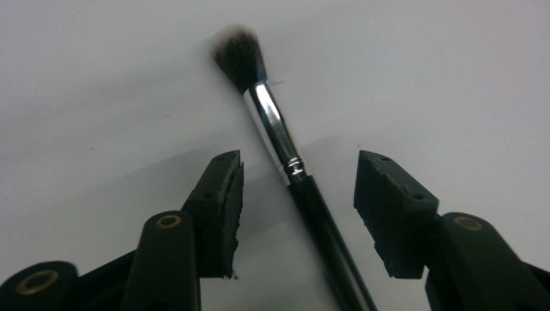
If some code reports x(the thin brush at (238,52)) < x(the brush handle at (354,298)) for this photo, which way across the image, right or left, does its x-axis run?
right
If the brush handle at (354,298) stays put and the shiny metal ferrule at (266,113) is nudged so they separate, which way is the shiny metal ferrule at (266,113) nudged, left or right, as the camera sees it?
left
